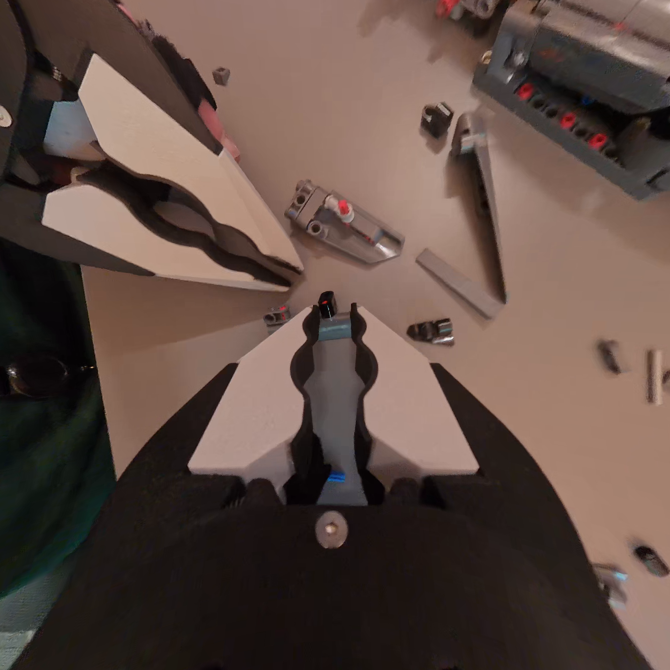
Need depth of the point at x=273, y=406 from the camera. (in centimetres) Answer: The depth is 7.8 cm.
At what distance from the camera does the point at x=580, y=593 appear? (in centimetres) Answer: The depth is 4.6 cm.
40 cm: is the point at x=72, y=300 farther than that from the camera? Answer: no
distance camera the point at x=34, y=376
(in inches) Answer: The camera is 7.0 in from the point at x=34, y=376.
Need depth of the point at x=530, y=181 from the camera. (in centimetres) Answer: 14.0 cm.
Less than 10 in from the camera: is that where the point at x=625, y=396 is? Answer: yes
